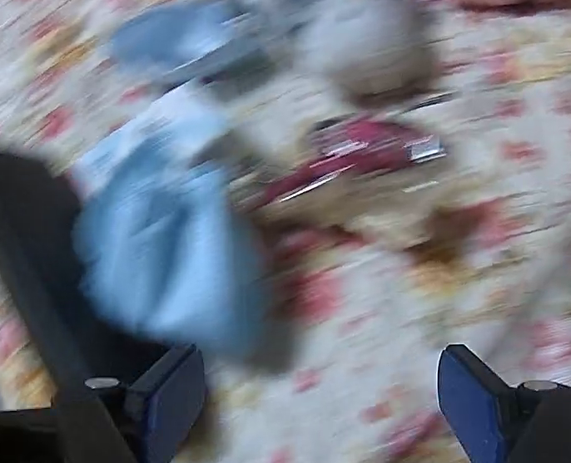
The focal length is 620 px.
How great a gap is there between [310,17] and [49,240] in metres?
0.165

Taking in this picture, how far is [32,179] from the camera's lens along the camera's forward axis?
0.928 feet

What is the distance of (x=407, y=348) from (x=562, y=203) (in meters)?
0.091

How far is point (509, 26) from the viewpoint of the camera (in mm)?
310

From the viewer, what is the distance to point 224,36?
1.018ft

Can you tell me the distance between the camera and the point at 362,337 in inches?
9.37

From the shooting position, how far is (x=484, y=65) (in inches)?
11.74

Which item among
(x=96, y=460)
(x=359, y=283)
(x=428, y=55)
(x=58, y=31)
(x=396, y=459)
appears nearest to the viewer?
(x=96, y=460)

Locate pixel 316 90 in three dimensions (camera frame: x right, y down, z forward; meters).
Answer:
(0.016, -0.073, 0.314)

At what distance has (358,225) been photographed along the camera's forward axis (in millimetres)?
248

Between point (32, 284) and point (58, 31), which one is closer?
point (32, 284)

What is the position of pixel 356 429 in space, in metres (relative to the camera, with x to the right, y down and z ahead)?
(0.026, 0.074, 0.222)

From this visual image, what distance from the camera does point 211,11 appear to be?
1.008 feet

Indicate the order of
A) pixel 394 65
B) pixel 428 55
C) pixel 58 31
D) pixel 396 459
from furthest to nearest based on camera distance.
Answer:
pixel 58 31 > pixel 428 55 > pixel 394 65 > pixel 396 459

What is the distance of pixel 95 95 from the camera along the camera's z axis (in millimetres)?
355

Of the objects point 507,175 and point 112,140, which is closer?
point 507,175

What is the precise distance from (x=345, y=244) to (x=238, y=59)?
13.2 centimetres

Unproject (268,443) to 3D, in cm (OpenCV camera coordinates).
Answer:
(-0.7, 8.2, 23.0)

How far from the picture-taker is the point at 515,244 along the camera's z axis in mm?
240

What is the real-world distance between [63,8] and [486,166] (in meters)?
0.321

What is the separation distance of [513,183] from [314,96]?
0.112m

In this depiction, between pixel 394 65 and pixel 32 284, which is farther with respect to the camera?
pixel 394 65

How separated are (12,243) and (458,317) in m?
0.178
